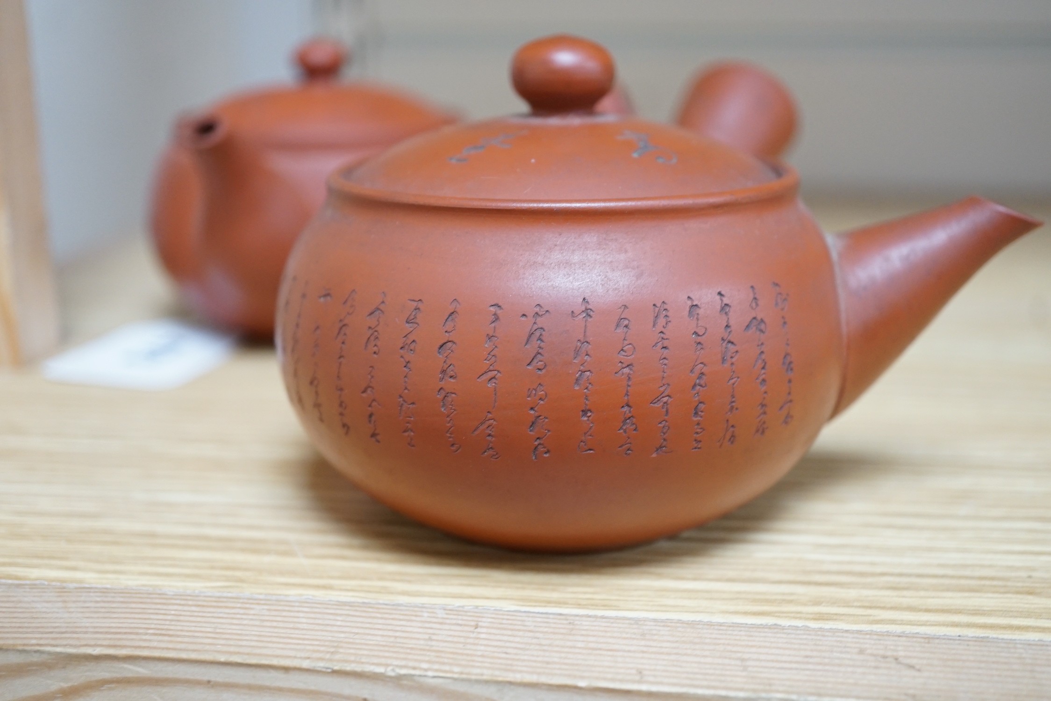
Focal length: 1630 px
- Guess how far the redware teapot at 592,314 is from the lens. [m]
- About 0.296 m.
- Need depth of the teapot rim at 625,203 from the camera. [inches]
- About 11.8 in.
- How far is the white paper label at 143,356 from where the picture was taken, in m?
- About 0.464 m.
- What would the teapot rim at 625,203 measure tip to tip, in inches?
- About 3.5 in.
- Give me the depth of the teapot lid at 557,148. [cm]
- About 31.5 cm.
